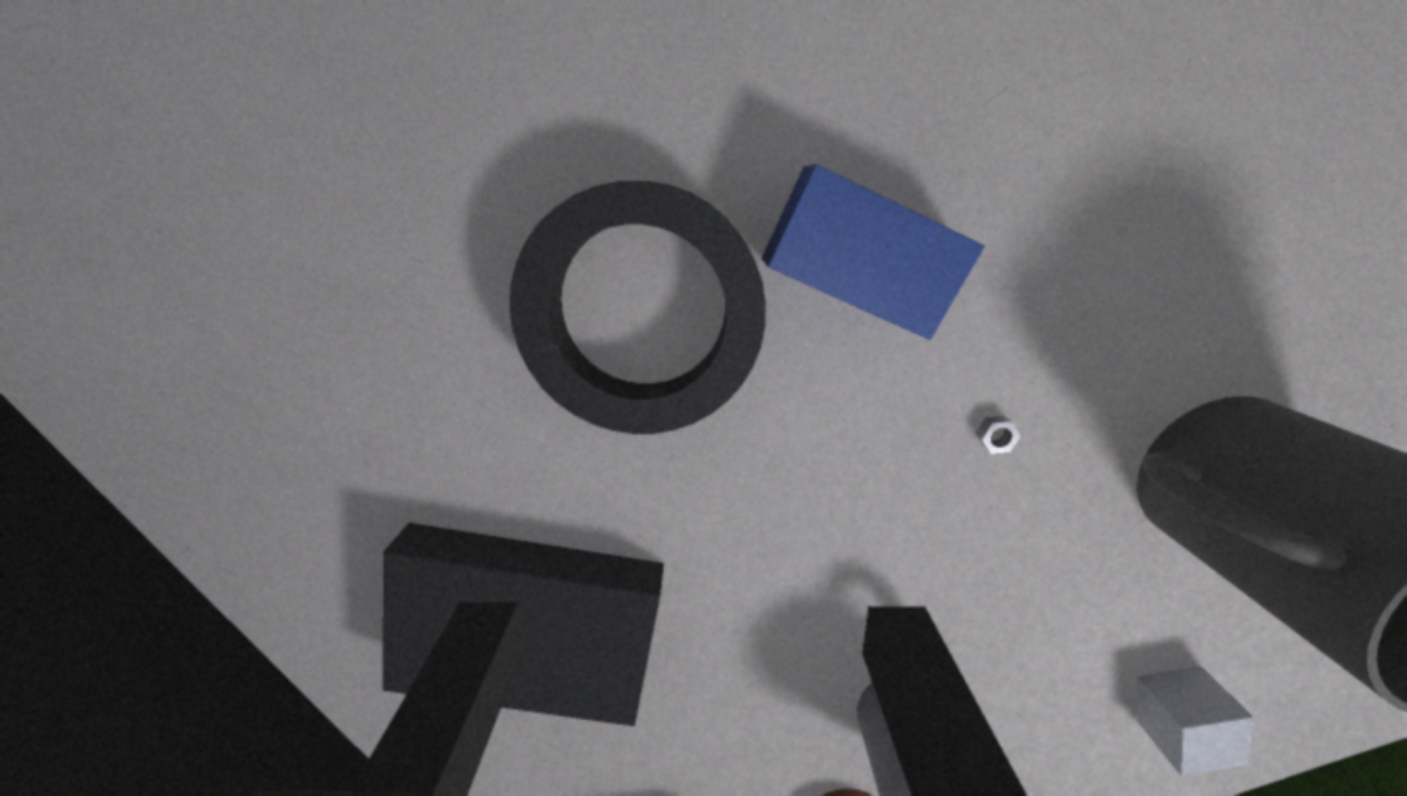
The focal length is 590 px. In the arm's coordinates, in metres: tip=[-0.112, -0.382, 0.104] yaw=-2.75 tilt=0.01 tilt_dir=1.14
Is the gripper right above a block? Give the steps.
Block: at (870, 251)
Spot straight below the gripper: (700, 355)
Gap right in the picture ≈ 0.067 m
Gap up in the picture ≈ 0.053 m
Picture right, in the arm's axes = (cos(yaw), sin(yaw)) = (cos(-2.75), sin(-2.75)) = (-0.924, -0.382)
Picture up, in the arm's axes = (-sin(yaw), cos(yaw)) = (0.382, -0.924)
Move = gap right · picture right + gap up · picture up = 0.067 · (-0.924, -0.382) + 0.053 · (0.382, -0.924) = (-0.042, -0.075) m
New position = tip + move = (-0.112, -0.382) + (-0.042, -0.075) = (-0.154, -0.457) m
Distance to move = √((-0.042)² + (-0.075)²) = 0.086 m
Lined up (within 0.02 m)? 0.086 ≥ 0.02, so no
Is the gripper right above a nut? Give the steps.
Nut: at (1004, 440)
Spot straight below the gripper: (700, 355)
Gap right in the picture ≈ 0.152 m
Gap up in the picture ≈ -0.040 m
Picture right, in the arm's axes = (cos(yaw), sin(yaw)) = (cos(-2.75), sin(-2.75)) = (-0.924, -0.382)
Picture up, in the arm's axes = (-sin(yaw), cos(yaw)) = (0.382, -0.924)
Move = gap right · picture right + gap up · picture up = 0.152 · (-0.924, -0.382) + (-0.040) · (0.382, -0.924) = (-0.156, -0.021) m
New position = tip + move = (-0.112, -0.382) + (-0.156, -0.021) = (-0.268, -0.403) m
Distance to move = √((-0.156)² + (-0.021)²) = 0.157 m
Lined up (within 0.02 m)? 0.157 ≥ 0.02, so no
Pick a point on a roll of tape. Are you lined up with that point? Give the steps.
Roll of tape: at (558, 345)
Spot straight below the gripper: (700, 355)
Gap right in the picture ≈ -0.062 m
Gap up in the picture ≈ 0.009 m
Picture right, in the arm's axes = (cos(yaw), sin(yaw)) = (cos(-2.75), sin(-2.75)) = (-0.924, -0.382)
Picture up, in the arm's axes = (-sin(yaw), cos(yaw)) = (0.382, -0.924)
Move = gap right · picture right + gap up · picture up = -0.062 · (-0.924, -0.382) + 0.009 · (0.382, -0.924) = (0.061, 0.015) m
New position = tip + move = (-0.112, -0.382) + (0.061, 0.015) = (-0.051, -0.367) m
Distance to move = √(0.061² + 0.015²) = 0.063 m
Lined up (within 0.02 m)? 0.063 ≥ 0.02, so no
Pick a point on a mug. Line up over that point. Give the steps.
Mug: at (1308, 498)
Spot straight below the gripper: (700, 355)
Gap right in the picture ≈ 0.235 m
Gap up in the picture ≈ -0.032 m
Picture right, in the arm's axes = (cos(yaw), sin(yaw)) = (cos(-2.75), sin(-2.75)) = (-0.924, -0.382)
Picture up, in the arm's axes = (-sin(yaw), cos(yaw)) = (0.382, -0.924)
Move = gap right · picture right + gap up · picture up = 0.235 · (-0.924, -0.382) + (-0.032) · (0.382, -0.924) = (-0.229, -0.060) m
New position = tip + move = (-0.112, -0.382) + (-0.229, -0.060) = (-0.341, -0.442) m
Distance to move = √((-0.229)² + (-0.060)²) = 0.237 m
Lined up before moving (within 0.02 m)? 0.237 ≥ 0.02, so no
